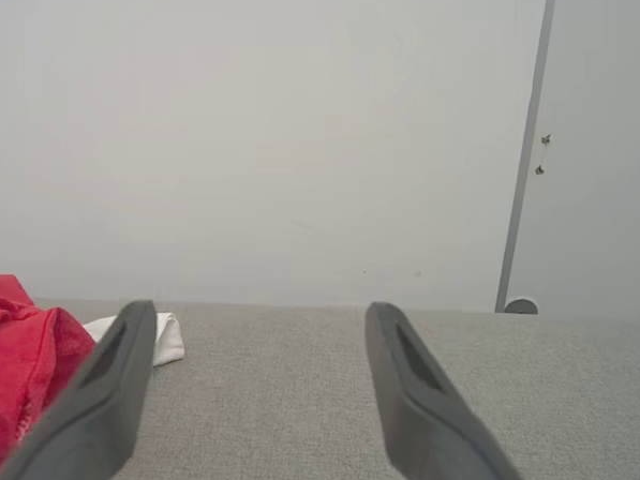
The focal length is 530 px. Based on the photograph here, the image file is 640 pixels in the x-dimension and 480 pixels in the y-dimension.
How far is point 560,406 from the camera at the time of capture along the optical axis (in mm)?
354

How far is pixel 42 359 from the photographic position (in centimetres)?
22.6

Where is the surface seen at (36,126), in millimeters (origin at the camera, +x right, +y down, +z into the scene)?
(-348, -141, 625)

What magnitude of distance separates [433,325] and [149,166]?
0.391m

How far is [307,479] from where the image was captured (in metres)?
0.279

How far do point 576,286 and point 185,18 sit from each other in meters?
0.602

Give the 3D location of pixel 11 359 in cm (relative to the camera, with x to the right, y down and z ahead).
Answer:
(-14.0, 5.4, 22.3)

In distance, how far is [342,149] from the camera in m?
0.635

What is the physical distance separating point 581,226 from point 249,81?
459 mm

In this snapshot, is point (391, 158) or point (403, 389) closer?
point (403, 389)

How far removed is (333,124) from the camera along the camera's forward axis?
2.050 feet

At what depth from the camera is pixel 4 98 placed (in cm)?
61.3

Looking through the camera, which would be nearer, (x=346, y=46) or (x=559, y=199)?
(x=346, y=46)

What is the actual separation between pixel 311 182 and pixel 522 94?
0.816ft

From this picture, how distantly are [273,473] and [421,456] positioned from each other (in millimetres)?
226

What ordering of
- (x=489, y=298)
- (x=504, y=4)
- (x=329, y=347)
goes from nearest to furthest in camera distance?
(x=329, y=347) < (x=504, y=4) < (x=489, y=298)

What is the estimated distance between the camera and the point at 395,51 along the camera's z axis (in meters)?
0.597

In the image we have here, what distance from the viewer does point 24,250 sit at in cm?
68.3

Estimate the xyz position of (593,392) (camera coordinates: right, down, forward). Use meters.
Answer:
(0.184, 0.104, 0.373)

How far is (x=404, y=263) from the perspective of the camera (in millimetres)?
684

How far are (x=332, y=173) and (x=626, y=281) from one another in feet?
1.386

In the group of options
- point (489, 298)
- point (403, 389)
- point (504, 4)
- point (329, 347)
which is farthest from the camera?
point (489, 298)
